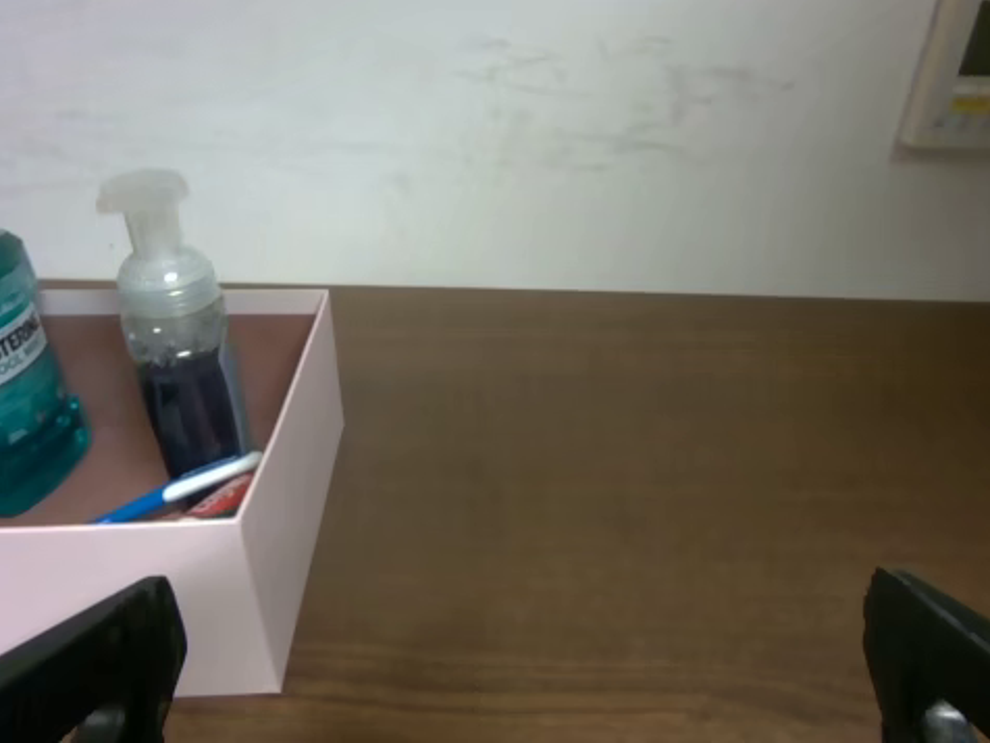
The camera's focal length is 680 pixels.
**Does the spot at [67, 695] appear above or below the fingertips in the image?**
Below

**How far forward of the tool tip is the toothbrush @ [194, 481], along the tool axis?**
Approx. 0.203 metres

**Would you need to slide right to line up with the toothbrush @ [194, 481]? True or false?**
False

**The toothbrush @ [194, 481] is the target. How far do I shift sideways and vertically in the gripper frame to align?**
0.154 metres to the left, 0.117 metres down

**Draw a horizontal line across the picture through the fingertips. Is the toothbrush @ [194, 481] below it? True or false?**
False

